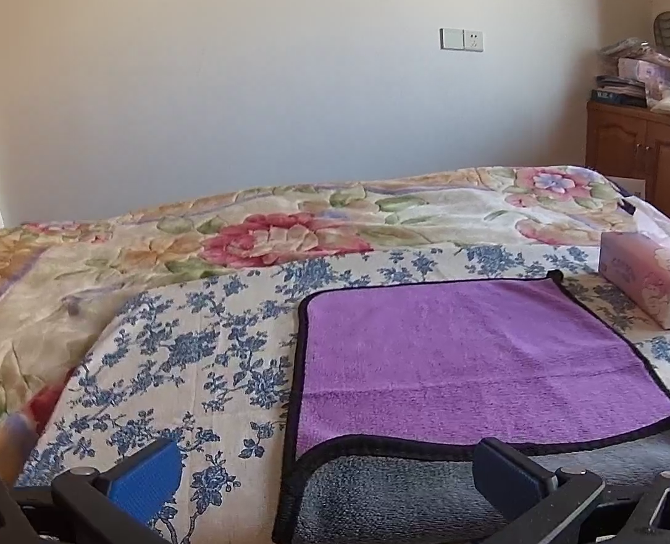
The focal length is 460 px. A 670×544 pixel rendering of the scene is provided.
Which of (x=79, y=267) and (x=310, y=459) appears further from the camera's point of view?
(x=79, y=267)

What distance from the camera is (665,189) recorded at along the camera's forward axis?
1299mm

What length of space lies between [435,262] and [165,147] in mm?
1379

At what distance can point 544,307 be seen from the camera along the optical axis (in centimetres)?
42.5

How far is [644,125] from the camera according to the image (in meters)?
1.36

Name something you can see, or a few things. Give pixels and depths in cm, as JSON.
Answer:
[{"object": "grey underside", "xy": [388, 501], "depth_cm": 19.5}, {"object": "purple towel", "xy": [473, 364], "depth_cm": 33.9}, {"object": "floral bedspread", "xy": [264, 234], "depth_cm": 76.7}, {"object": "pink tissue box", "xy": [661, 279], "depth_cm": 37.8}]

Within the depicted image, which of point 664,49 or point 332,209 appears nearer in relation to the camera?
point 332,209

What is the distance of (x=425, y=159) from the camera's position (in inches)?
68.52

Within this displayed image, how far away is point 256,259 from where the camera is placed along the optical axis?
2.182ft

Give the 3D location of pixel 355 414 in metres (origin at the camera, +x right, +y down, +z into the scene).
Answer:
(0.014, 0.094, 0.294)

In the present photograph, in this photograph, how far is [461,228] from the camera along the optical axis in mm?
737

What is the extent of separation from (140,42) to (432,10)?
42.48 inches

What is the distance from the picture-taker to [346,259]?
0.57 meters

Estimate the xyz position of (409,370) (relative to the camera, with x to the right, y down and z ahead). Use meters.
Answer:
(0.056, 0.074, 0.338)

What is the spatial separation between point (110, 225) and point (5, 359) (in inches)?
19.52

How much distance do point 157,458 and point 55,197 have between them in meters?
1.88

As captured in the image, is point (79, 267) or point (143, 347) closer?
point (143, 347)

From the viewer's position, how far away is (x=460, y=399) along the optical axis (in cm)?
30.1
